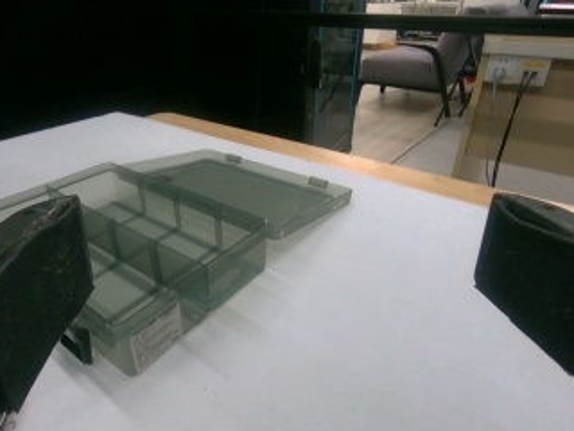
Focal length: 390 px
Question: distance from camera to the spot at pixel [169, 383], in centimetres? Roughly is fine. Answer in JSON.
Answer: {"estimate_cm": 21}

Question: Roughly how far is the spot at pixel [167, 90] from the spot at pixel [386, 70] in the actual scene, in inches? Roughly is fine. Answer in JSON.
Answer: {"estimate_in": 99}

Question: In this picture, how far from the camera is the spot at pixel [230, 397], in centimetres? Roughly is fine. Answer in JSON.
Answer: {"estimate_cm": 20}

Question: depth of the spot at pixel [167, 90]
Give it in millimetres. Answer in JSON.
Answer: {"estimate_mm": 1117}

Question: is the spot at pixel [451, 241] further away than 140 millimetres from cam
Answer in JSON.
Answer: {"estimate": true}

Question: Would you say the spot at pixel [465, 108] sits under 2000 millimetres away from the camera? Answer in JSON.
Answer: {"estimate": false}

